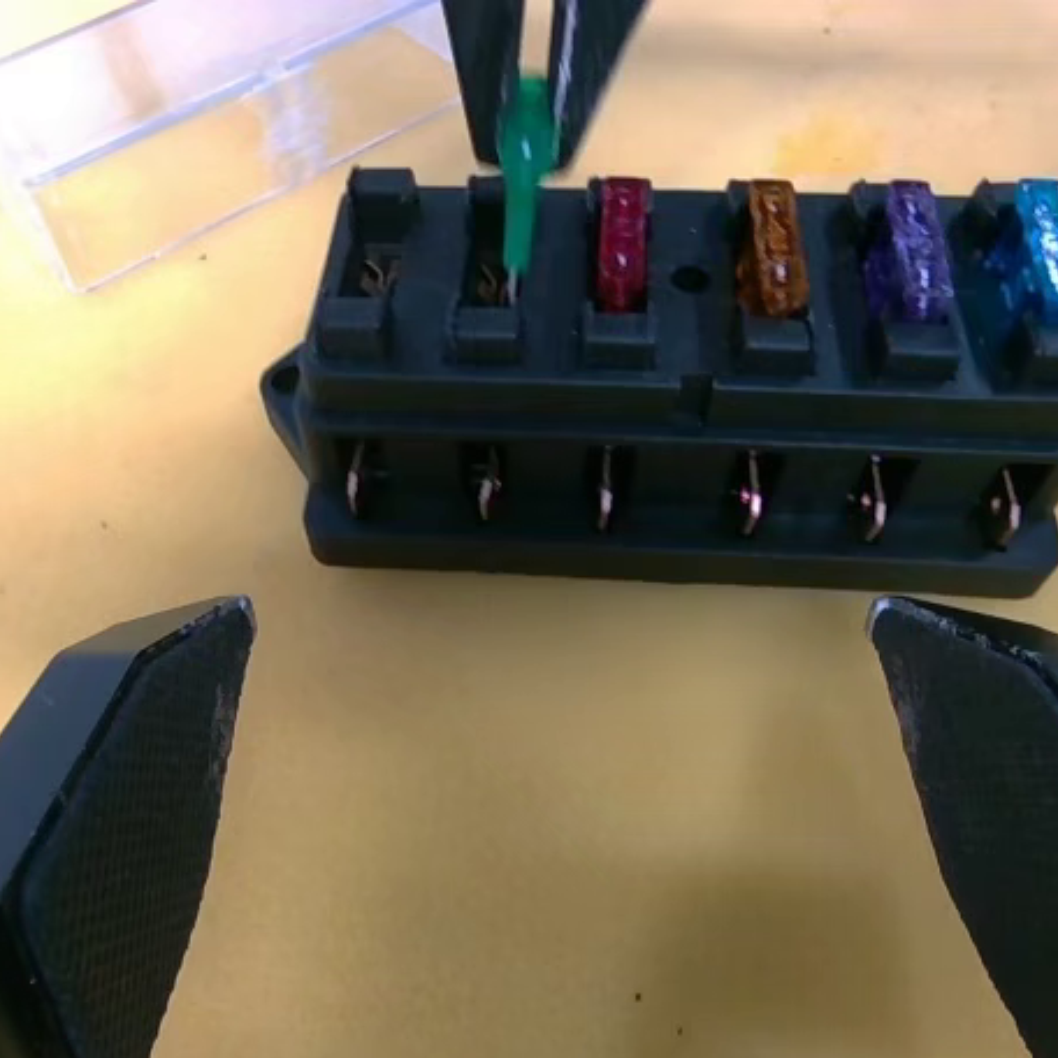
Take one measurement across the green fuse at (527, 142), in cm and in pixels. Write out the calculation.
Physical span ≈ 2.2 cm
Opposite edges: (527, 77), (527, 265)
Apparent span = 265 − 77 = 188 px
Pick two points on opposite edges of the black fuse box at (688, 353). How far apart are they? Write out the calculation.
Physical span ≈ 5.2 cm
Opposite edges: (679, 581), (696, 192)
Apparent span = √((696 − 679)² + (581 − 192)²) = 389 px
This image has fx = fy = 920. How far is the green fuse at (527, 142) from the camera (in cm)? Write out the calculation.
Depth = focal length × physical span / apparent span = 920 × 2.2 / 188 = 10.8 cm
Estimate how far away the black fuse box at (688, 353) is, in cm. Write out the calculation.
Depth = focal length × physical span / apparent span = 920 × 5.2 / 389 = 12.3 cm
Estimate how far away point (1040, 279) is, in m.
0.105
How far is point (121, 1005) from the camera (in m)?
0.069
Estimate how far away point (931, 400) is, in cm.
10.6
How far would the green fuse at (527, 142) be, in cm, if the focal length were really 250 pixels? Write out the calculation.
Depth = focal length × physical span / apparent span = 250 × 2.2 / 188 = 2.9 cm
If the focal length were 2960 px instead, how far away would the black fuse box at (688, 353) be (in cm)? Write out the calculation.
Depth = focal length × physical span / apparent span = 2960 × 5.2 / 389 = 39.6 cm
